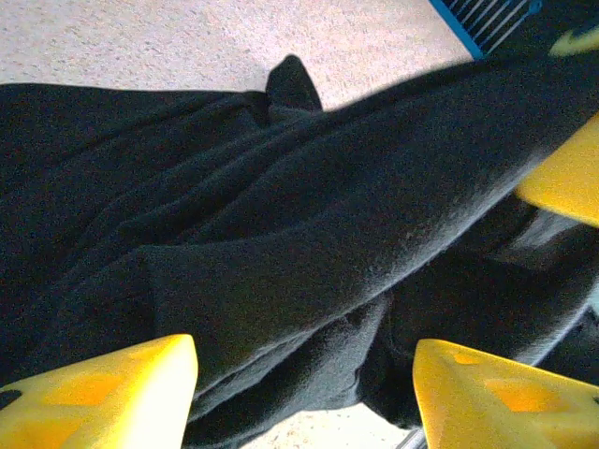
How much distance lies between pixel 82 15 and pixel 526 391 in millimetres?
455

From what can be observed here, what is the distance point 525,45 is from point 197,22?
1.692ft

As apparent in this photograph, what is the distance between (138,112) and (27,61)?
4.22 inches

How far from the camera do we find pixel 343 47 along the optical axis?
0.486 meters

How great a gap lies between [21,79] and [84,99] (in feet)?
0.202

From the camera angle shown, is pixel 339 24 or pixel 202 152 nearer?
pixel 202 152

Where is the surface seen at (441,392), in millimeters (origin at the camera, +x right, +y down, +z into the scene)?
(30, 36, 76)

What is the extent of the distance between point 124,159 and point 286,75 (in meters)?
0.202

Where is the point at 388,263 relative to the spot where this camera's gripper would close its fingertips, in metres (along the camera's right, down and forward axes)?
(0.022, -0.024, 0.003)

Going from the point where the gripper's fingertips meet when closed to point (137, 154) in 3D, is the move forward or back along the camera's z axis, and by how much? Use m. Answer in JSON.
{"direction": "forward", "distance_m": 0.208}

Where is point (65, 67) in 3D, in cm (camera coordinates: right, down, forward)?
(-21.3, -14.2, 32.8)

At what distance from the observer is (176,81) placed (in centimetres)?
36.6

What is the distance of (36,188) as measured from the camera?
0.858 feet

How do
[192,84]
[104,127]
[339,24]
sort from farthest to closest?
[339,24]
[192,84]
[104,127]

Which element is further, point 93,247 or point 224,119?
point 224,119

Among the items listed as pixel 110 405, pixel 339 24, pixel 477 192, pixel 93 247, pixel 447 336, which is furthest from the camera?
pixel 339 24

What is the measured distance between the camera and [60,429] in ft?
0.192

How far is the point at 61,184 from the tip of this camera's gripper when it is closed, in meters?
0.259

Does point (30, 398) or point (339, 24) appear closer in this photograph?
point (30, 398)

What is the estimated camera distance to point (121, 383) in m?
0.068

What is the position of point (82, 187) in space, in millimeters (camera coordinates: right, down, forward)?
(-164, -28, 274)

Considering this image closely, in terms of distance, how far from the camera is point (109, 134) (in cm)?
29.7

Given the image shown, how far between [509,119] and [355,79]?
0.417 m

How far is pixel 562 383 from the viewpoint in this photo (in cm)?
6.7

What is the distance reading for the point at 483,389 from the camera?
0.065 meters

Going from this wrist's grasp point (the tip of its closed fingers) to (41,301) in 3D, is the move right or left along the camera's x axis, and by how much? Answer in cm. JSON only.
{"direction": "left", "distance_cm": 16.4}

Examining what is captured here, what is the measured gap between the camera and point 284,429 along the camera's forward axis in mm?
275
